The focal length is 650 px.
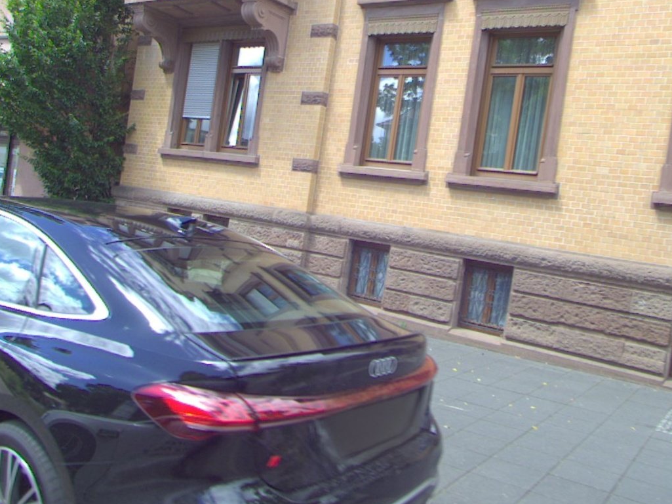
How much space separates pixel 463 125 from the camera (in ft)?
29.9

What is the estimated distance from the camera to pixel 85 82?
13.0 m

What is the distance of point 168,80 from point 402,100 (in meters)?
5.31

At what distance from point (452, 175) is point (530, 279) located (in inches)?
70.6

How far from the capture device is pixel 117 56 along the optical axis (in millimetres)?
13163

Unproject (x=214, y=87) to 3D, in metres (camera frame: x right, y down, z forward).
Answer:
(-2.30, -2.99, 12.21)

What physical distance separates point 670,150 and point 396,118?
399 centimetres

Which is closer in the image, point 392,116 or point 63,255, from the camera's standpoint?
point 63,255

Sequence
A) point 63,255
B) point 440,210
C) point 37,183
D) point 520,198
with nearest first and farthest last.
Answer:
point 63,255 → point 520,198 → point 440,210 → point 37,183

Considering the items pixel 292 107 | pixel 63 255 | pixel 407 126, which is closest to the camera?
pixel 63 255

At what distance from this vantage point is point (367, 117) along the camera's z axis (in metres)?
10.3

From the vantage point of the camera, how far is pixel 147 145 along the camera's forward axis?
515 inches

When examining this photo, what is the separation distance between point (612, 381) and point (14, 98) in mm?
11998

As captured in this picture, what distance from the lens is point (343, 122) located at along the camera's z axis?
10404 millimetres

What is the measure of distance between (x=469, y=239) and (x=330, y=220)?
2407 millimetres

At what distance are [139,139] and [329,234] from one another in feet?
17.2

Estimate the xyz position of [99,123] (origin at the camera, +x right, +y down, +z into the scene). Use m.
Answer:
(-4.75, -2.50, 13.15)

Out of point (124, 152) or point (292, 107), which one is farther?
point (124, 152)

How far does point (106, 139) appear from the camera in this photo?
12.8 m

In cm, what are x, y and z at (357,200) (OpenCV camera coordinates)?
(34, -77, 1015)

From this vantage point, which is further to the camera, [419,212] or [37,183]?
[37,183]

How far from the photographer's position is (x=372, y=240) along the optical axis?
9.86 metres

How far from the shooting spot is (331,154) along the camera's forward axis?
10500 millimetres
